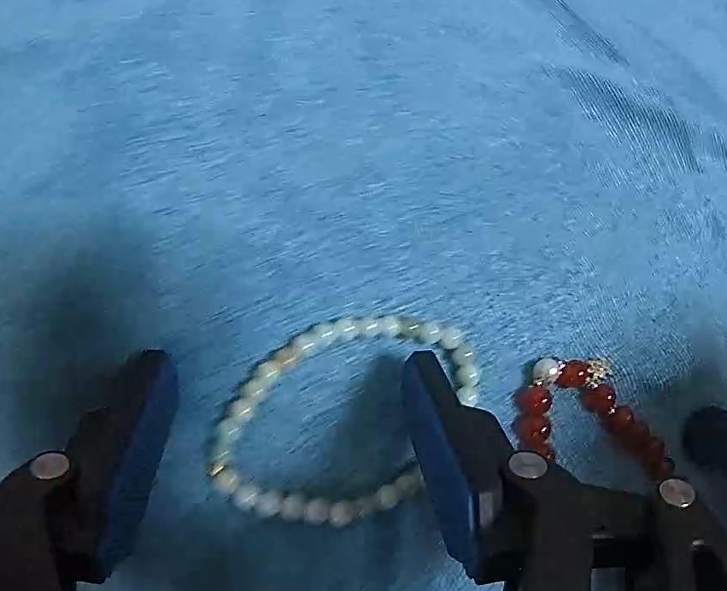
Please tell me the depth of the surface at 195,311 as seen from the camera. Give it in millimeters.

119 millimeters

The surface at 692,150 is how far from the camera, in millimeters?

165 millimeters

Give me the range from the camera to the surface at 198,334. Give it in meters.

0.117 meters

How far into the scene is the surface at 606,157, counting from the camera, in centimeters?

15.8 centimeters

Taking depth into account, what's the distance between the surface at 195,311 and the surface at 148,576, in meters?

0.064 meters

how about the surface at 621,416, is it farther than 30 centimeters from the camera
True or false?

false

